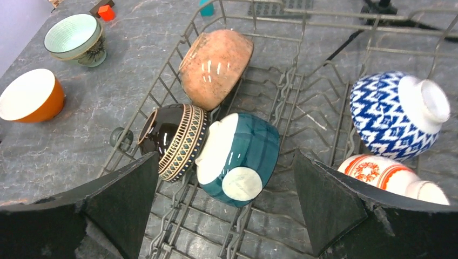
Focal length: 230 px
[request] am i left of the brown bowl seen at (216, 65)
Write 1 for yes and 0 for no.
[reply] 0
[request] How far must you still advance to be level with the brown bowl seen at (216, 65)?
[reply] 16.8 centimeters in the pointing direction.
